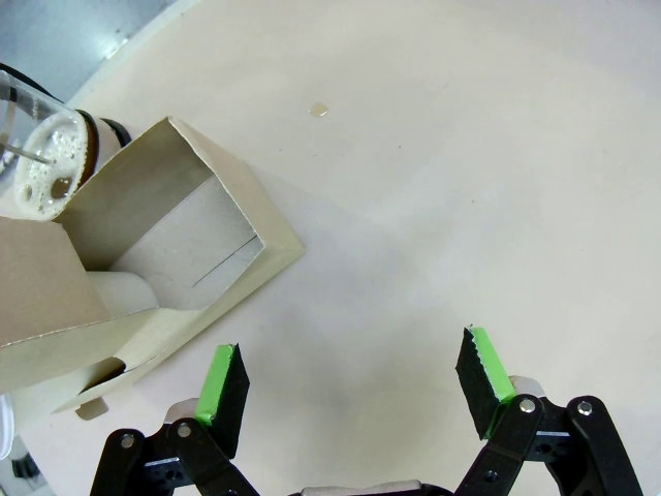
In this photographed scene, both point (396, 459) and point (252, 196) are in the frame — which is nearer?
point (252, 196)

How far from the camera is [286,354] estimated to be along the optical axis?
245 millimetres

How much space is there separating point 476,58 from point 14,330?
30.9 cm

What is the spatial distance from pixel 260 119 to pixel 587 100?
0.817 ft

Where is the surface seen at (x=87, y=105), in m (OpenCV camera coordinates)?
(-0.231, -0.140, 0.284)

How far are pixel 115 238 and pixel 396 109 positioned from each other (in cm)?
21.7

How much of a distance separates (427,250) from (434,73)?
0.416 ft

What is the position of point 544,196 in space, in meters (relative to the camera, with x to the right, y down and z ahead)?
(0.146, -0.038, 0.224)

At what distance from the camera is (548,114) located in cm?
22.5

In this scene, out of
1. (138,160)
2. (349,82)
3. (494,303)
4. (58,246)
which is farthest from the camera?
(349,82)

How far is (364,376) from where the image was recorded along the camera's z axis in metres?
0.236

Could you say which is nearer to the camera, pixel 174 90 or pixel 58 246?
pixel 58 246

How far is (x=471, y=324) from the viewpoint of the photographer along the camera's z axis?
0.748ft

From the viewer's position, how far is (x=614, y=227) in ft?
0.704

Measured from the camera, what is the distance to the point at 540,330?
220 millimetres

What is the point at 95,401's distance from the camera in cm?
26.8

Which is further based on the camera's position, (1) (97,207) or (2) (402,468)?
(2) (402,468)

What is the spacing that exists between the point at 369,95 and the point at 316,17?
0.085 m

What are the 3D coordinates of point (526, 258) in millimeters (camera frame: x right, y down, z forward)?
(129, 4, 224)

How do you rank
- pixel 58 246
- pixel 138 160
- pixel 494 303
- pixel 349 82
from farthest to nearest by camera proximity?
pixel 349 82, pixel 494 303, pixel 138 160, pixel 58 246

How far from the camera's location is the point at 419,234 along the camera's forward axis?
0.236m

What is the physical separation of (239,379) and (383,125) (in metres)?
0.189

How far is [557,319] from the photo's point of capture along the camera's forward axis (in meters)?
0.219
